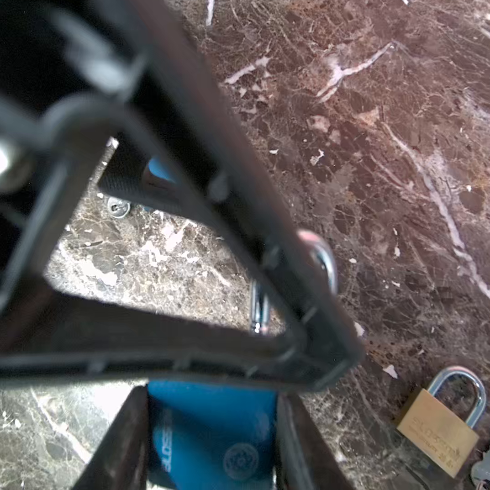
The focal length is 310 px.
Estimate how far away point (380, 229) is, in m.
0.209
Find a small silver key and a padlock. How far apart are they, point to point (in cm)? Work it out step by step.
Small silver key: pixel (487, 471), depth ≈ 17.3 cm
Padlock: pixel (444, 435), depth ≈ 17.2 cm
Difference across the image ≈ 3.2 cm
Depth difference = 17.3 - 17.2 = 0.1 cm
Straight-line distance = √(difference across the image² + depth difference²) = √(3.2² + 0.1²) = 3.2 cm
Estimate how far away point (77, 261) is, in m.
0.226
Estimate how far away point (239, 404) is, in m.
0.074
